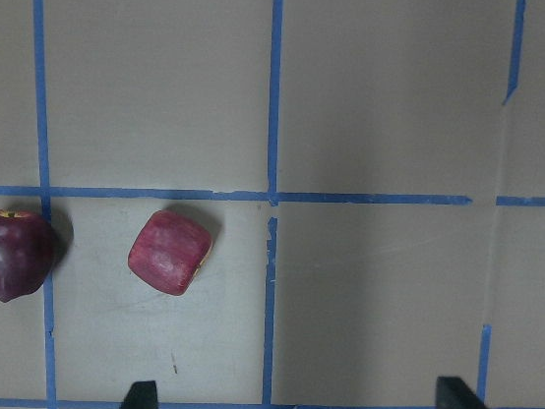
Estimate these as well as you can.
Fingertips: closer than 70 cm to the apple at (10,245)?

Yes

